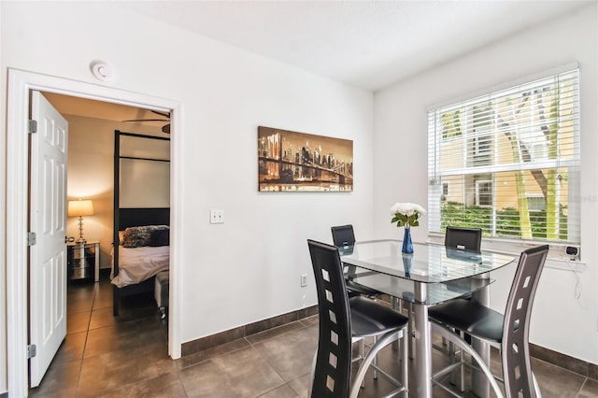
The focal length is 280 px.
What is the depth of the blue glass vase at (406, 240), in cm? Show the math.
Endpoints: (407, 227), (407, 254)
Real size ≈ 21.1 cm
Size in pixels = 254 − 227 = 27 px
Depth = focal length × real size ÷ size in pixels = 280 × 21.1 ÷ 27 = 218.8 cm
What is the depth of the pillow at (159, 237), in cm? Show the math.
Endpoints: (150, 237), (169, 237)
Real size ≈ 28.4 cm
Size in pixels = 169 − 150 = 19 px
Depth = focal length × real size ÷ size in pixels = 280 × 28.4 ÷ 19 = 418.5 cm
